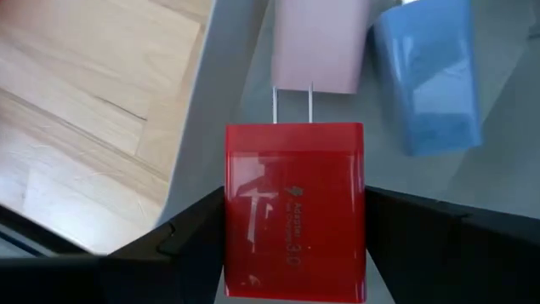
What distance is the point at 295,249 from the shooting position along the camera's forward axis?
85 millimetres

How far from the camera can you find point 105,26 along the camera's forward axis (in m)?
0.166

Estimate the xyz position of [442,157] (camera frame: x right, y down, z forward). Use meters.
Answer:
(0.093, 0.003, 0.148)

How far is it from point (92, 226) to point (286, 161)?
189 millimetres

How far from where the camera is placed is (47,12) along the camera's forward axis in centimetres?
17.0

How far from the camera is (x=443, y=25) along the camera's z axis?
0.095 meters

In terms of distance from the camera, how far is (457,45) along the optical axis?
0.096m

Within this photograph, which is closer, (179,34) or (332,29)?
(332,29)

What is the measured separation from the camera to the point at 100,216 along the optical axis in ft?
0.660

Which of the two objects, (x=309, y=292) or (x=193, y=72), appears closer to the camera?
(x=309, y=292)

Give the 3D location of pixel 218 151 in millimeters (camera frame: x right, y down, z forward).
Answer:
(-32, -1, 171)

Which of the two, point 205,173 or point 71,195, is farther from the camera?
point 71,195

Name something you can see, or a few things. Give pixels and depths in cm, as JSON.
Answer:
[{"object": "pink block", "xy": [320, 42], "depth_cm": 11.8}, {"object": "blue block", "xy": [423, 80], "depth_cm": 10.0}, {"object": "red block", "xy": [294, 212], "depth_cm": 8.6}]

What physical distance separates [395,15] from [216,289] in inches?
4.36

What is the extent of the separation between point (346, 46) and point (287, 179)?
0.219ft

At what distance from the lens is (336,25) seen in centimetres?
11.5

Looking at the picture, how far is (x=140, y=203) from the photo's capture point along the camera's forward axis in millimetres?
192

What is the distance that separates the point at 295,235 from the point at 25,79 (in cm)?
21.3
